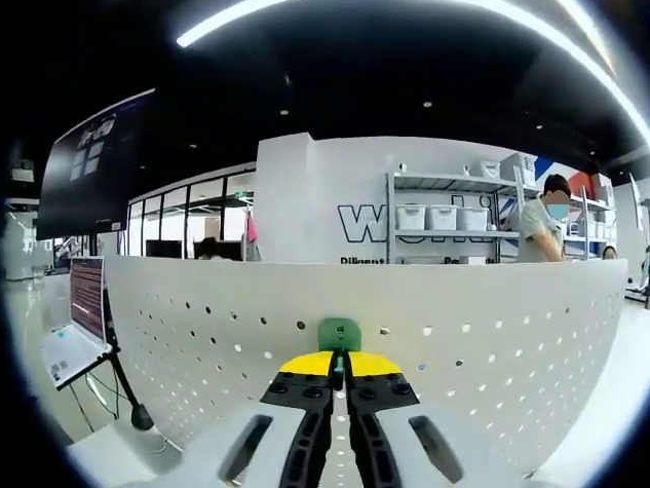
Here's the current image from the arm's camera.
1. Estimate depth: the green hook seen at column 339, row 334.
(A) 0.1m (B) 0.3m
(A)
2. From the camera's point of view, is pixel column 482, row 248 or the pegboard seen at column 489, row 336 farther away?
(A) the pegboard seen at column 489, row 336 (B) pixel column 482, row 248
(B)
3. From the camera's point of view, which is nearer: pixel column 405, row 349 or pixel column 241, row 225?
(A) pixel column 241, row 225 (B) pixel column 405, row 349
(B)
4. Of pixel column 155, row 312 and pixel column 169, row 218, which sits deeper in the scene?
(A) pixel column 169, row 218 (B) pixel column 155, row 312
(A)
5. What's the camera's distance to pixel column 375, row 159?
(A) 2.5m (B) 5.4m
(A)
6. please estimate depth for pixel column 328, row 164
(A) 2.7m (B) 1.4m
(A)
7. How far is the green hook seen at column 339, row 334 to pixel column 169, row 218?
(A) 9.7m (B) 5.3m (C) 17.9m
(B)
